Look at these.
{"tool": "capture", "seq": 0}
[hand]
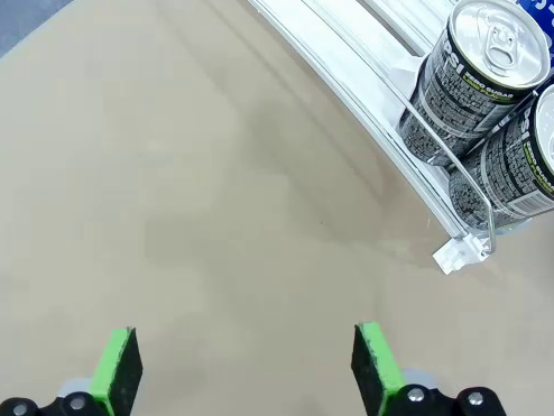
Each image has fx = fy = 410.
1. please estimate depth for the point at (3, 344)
259 millimeters.
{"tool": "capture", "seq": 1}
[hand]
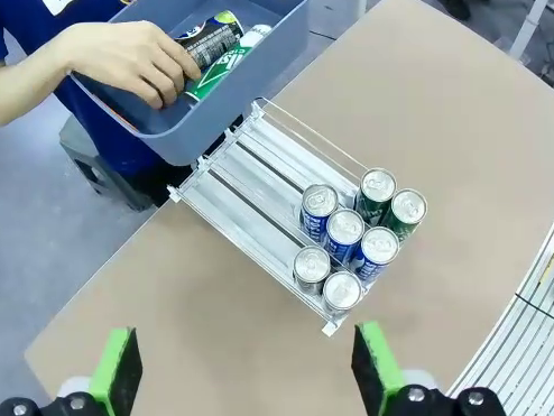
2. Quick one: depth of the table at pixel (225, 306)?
658 millimeters.
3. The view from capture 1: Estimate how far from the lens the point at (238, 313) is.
652 millimeters.
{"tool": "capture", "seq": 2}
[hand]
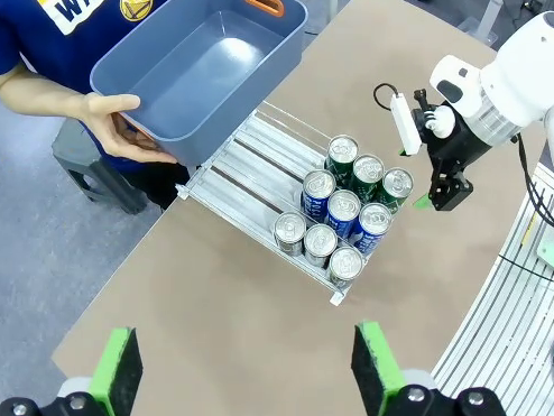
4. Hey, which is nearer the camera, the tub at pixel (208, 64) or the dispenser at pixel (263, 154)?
The tub.
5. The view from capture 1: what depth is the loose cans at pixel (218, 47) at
457 millimeters.
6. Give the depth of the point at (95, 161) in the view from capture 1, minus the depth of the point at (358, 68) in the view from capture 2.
492 millimeters.
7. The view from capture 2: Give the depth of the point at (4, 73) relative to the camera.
533 millimeters.
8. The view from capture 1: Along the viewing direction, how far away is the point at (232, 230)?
698 millimeters.
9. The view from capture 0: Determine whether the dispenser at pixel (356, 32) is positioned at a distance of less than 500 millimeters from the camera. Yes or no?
Yes.
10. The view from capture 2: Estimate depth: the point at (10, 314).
1594 millimeters.
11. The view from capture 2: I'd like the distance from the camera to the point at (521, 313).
802 millimeters.
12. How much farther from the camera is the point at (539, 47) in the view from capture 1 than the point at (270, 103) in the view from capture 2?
1070 millimeters.
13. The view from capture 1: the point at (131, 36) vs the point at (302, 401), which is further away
The point at (302, 401).
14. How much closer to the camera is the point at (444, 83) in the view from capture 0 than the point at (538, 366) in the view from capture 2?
583 millimeters.
